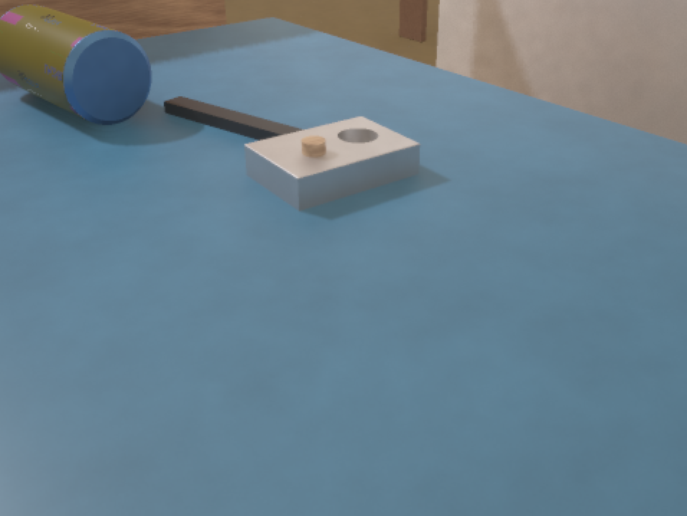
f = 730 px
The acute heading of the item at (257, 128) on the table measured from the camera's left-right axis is 37°.
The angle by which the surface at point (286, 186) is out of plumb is 0°.
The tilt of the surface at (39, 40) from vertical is 43°.
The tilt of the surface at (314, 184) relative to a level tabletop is 90°.
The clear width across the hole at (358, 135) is 2.6cm.
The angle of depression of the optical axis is 31°.
